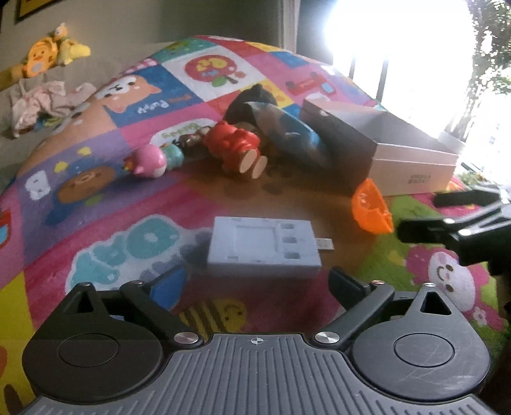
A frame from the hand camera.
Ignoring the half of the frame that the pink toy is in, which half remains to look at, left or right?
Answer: right
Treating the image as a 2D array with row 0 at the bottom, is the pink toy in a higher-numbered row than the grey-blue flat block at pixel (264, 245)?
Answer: yes
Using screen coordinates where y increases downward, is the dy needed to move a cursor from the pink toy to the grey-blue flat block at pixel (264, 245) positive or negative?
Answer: positive
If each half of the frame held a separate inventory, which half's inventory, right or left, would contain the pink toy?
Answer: left
